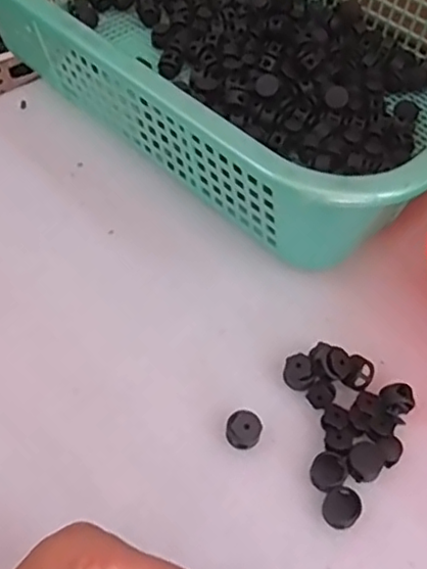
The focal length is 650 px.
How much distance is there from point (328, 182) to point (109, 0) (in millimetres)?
343

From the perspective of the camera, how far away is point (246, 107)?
0.440 meters

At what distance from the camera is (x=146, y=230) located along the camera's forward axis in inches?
16.21

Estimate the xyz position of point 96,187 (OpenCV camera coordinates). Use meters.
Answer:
(-0.076, -0.064, 0.429)

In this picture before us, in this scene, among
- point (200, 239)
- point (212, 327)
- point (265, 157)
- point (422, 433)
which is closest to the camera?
point (265, 157)

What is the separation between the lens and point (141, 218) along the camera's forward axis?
0.418 meters

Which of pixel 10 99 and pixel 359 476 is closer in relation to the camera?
pixel 359 476

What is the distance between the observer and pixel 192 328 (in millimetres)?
368

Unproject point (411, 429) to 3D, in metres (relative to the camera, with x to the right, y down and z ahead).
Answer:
(0.102, 0.074, 0.333)

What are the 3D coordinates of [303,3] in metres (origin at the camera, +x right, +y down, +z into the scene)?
(0.077, -0.240, 0.543)

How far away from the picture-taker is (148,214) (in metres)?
0.421

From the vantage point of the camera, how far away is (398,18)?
20.10 inches

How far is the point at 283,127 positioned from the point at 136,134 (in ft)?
0.323

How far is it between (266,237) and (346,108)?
134 mm

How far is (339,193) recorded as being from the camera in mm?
291

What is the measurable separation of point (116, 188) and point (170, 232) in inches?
1.98

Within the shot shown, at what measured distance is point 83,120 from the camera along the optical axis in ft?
1.508

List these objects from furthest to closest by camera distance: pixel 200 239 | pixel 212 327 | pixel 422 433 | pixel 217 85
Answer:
pixel 217 85 → pixel 200 239 → pixel 212 327 → pixel 422 433

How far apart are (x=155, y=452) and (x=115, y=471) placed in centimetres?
2.1

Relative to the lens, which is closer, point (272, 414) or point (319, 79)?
point (272, 414)

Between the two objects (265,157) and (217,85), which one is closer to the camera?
(265,157)

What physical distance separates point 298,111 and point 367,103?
2.07 inches

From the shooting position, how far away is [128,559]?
22.2 centimetres
